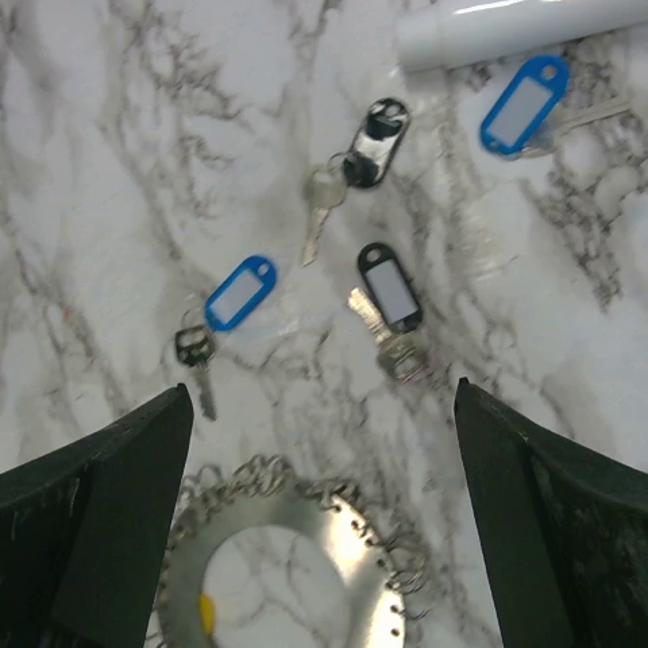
Is the smooth white cylinder to the right or left of the gripper in the image?
Options: right | left
right
Horizontally speaking, does the yellow tag need to move left or right to be in the middle of the image?
Options: left | right
right
Quick one: left or right to back the gripper off from the blue-tagged key at (536, 88)?
Options: left | right
left
Relative to the blue-tagged key at (536, 88), is the bare key at (327, 182) on the left or the right in the image?
Options: right | left
left
For the smooth white cylinder to reach the bare key at (327, 182), which vertical direction in the image does it need to move?
Options: down | up
down
